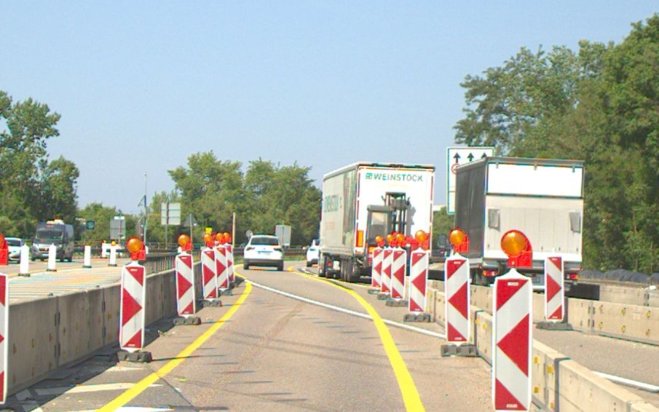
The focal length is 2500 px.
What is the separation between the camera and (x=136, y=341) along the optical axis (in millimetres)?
33489

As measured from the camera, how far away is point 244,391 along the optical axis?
83.6ft

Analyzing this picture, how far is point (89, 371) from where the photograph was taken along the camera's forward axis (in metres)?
28.1

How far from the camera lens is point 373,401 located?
77.4 ft

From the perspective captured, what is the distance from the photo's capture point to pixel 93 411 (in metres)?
22.0

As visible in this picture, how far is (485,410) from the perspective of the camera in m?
22.3

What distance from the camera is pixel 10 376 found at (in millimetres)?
19865

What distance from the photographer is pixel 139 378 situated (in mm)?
27261
